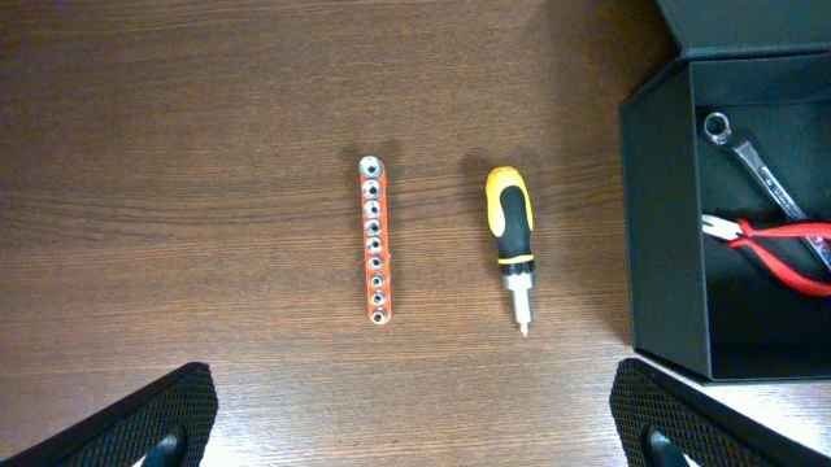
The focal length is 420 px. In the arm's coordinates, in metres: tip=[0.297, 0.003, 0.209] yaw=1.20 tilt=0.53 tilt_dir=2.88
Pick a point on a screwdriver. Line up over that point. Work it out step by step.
Screwdriver: at (509, 201)
Spot straight below the gripper: (433, 301)
Error right in the image ≈ 0.051 m
Error up in the image ≈ 0.070 m
Image right, in the arm's axes = (cos(yaw), sin(yaw)) = (cos(1.20), sin(1.20)) = (0.362, 0.932)
Image up, in the arm's axes = (-sin(yaw), cos(yaw)) = (-0.932, 0.362)
Move = error right · image right + error up · image up = 0.051 · (0.362, 0.932) + 0.070 · (-0.932, 0.362) = (-0.047, 0.073) m
Goal = tip + move = (0.297, 0.003) + (-0.047, 0.073) = (0.250, 0.076) m
Distance to move = √((-0.047)² + 0.073²) = 0.087 m
Lined up before the move (within 0.02 m)? 0.087 ≥ 0.02, so no
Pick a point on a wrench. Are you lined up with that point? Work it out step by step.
Wrench: at (719, 135)
Spot straight below the gripper: (433, 301)
Error right in the image ≈ 0.205 m
Error up in the image ≈ 0.122 m
Image right, in the arm's axes = (cos(yaw), sin(yaw)) = (cos(1.20), sin(1.20)) = (0.362, 0.932)
Image up, in the arm's axes = (-sin(yaw), cos(yaw)) = (-0.932, 0.362)
Move = error right · image right + error up · image up = 0.205 · (0.362, 0.932) + 0.122 · (-0.932, 0.362) = (-0.039, 0.235) m
Goal = tip + move = (0.297, 0.003) + (-0.039, 0.235) = (0.258, 0.238) m
Distance to move = √((-0.039)² + 0.235²) = 0.238 m
Lined up (within 0.02 m)? 0.238 ≥ 0.02, so no
